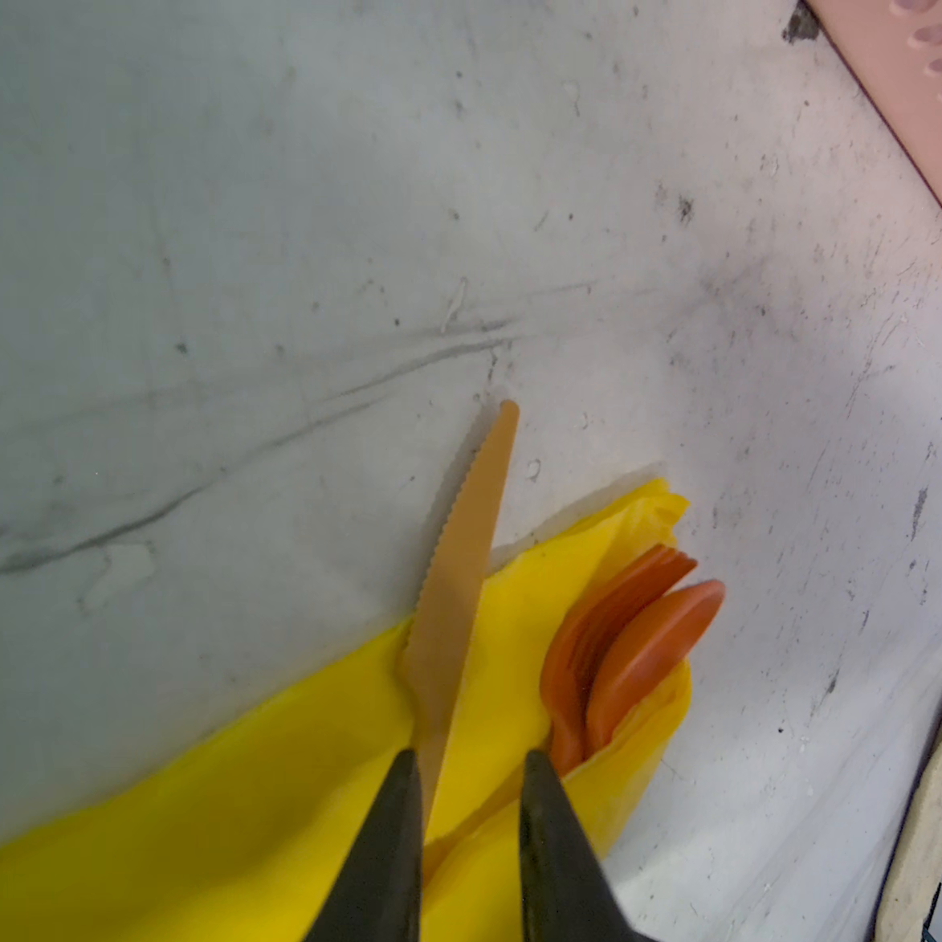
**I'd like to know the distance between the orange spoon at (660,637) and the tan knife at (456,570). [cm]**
5.3 centimeters

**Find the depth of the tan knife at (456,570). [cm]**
10.5 centimeters

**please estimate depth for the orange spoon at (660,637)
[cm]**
12.5 centimeters

